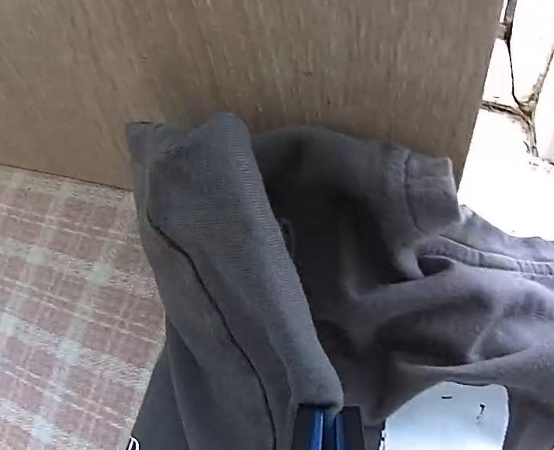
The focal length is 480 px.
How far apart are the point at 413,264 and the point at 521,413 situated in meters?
0.075

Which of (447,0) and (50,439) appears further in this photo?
(50,439)

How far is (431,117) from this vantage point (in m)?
0.151

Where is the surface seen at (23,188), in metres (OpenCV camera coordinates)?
(-0.155, -0.026, 0.261)

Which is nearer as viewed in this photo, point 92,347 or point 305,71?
point 305,71

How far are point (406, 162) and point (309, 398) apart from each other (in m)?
0.083

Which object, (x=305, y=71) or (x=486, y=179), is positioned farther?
(x=486, y=179)

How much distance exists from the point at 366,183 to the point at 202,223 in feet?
0.181

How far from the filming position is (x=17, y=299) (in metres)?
0.226

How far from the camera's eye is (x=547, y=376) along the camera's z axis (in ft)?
0.487

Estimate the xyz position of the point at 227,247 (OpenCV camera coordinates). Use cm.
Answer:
(-1.4, 0.6, 13.0)

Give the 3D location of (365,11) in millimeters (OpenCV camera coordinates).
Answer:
(24, -63, 127)

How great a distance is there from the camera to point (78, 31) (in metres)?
0.170

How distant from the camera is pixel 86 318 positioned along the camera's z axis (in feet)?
0.692

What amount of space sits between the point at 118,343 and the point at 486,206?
176 millimetres

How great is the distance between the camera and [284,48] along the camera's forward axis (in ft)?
0.492

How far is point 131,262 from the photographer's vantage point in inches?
8.63

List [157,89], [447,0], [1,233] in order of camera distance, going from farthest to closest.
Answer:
[1,233], [157,89], [447,0]

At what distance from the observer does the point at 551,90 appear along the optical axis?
0.643 feet

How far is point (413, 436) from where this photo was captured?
0.160 metres

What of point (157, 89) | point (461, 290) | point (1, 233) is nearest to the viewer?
point (461, 290)

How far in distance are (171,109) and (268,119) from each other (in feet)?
0.146

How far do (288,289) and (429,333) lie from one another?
0.062m
